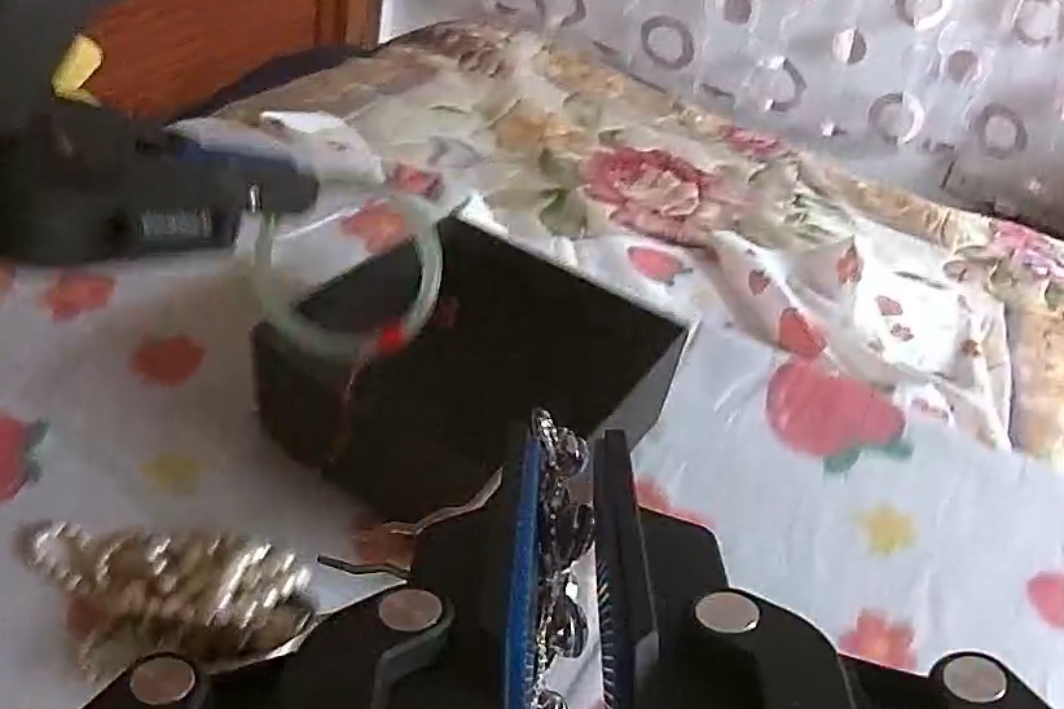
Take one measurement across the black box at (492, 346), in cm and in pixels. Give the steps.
True size ≈ 15.7 cm
Edge pixels: (265, 429), (626, 299)
Apparent size = √((626 − 265)² + (429 − 299)²) = 384 px
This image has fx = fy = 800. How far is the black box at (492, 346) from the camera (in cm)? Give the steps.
Distance = focal length × true size / apparent size = 800 × 15.7 / 384 = 32.7 cm
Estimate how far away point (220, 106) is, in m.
1.089
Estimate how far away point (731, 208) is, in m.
1.137
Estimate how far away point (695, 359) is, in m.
0.397
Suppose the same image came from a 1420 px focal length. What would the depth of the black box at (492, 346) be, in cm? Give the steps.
Distance = focal length × true size / apparent size = 1420 × 15.7 / 384 = 58.1 cm
